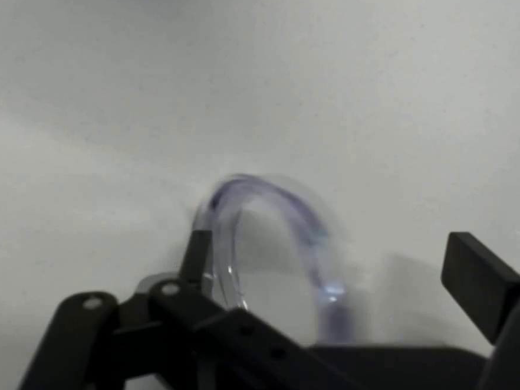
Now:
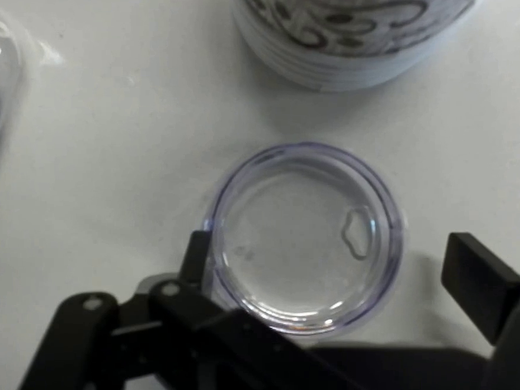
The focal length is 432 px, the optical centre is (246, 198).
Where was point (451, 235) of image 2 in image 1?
on the gripper
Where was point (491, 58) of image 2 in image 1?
out of view
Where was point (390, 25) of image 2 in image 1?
out of view
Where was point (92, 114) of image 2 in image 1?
out of view
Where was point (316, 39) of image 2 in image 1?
out of view
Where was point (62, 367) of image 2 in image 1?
on the gripper
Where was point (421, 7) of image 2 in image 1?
out of view
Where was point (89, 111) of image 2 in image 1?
out of view
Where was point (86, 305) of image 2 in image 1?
on the gripper
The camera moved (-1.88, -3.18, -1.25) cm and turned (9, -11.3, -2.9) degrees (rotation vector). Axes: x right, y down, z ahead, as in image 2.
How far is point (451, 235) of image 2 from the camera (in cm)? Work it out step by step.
Same point in image 1: it moves with the camera, so can't triangulate
Depth ≈ 15.4 cm
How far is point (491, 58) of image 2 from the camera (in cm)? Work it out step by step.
Same point in image 1: out of view, so can't triangulate
Depth ≈ 16.7 cm
